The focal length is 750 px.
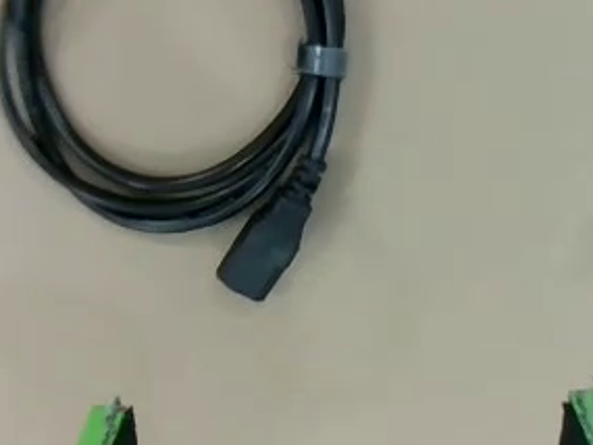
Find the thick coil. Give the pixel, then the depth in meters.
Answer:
(319, 59), 0.273 meters

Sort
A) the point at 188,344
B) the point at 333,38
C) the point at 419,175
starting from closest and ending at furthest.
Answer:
the point at 333,38, the point at 419,175, the point at 188,344

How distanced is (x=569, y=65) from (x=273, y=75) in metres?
0.119

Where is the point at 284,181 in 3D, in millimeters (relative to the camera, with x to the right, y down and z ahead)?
(-5, -16, 295)

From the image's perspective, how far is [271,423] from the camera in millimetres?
322

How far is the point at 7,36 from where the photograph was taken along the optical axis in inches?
11.82

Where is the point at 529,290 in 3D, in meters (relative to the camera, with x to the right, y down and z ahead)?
(0.096, 0.028, 0.300)

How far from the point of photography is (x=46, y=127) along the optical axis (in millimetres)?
306

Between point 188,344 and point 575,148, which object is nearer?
point 575,148

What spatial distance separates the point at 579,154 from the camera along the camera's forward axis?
0.950 feet

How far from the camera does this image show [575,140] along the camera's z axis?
289 mm

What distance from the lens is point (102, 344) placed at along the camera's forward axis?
1.066ft

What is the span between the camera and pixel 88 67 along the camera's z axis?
30.6 centimetres

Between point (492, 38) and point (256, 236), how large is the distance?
121mm

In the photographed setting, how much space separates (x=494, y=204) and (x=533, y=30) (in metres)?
0.072

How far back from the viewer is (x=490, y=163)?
0.294m

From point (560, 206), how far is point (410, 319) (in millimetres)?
77

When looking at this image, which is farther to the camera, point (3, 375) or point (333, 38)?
point (3, 375)
